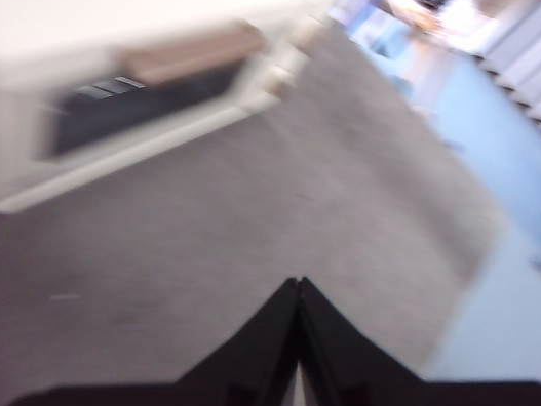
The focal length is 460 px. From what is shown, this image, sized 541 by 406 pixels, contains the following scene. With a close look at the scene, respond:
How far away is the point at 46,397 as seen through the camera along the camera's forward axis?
5.8 cm

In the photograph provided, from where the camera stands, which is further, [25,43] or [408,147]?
[408,147]

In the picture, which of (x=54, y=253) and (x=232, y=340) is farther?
(x=54, y=253)

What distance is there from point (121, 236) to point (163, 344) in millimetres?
112

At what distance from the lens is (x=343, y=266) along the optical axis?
57.3 centimetres

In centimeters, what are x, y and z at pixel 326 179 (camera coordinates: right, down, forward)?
(7.8, -3.2, 63.7)

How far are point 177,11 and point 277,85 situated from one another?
0.219 m

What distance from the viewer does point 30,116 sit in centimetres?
31.4

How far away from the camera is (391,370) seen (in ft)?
0.268

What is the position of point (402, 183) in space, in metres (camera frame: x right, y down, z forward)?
(0.207, -0.031, 0.716)

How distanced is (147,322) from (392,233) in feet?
1.181

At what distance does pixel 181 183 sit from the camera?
0.523 m

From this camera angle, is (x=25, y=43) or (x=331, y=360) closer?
(x=331, y=360)

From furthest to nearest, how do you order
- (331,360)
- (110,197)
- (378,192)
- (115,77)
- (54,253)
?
(378,192) → (110,197) → (54,253) → (115,77) → (331,360)

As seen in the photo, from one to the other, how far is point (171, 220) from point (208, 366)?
0.420 meters

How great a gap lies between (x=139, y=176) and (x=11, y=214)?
0.405ft

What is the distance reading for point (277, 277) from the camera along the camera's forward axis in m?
0.520

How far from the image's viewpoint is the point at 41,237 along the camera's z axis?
428 millimetres

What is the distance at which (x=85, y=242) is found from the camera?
0.443 meters

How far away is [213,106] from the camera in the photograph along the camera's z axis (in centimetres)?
52.2

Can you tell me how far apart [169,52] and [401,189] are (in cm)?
46.5

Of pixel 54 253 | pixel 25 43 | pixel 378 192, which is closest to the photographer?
pixel 25 43

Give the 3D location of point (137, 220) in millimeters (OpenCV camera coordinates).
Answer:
(-133, 18, 477)
